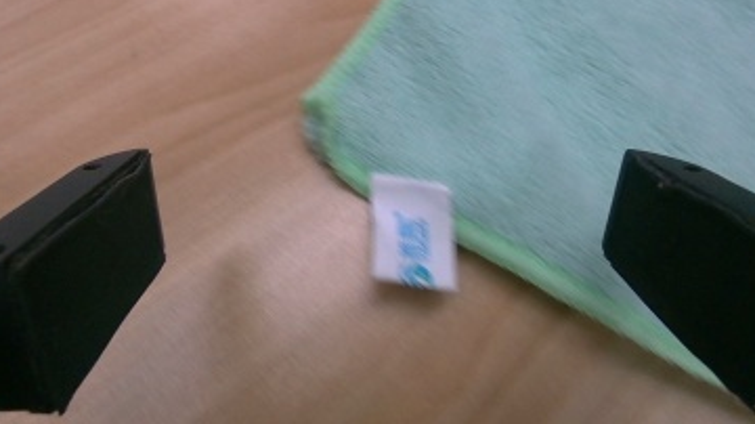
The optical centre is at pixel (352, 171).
Q1. Using the camera axes x right, y down, z forward, what are the x, y, z coordinates of the small white tag in inches?
A1. (0.6, 0.9, 4.7)

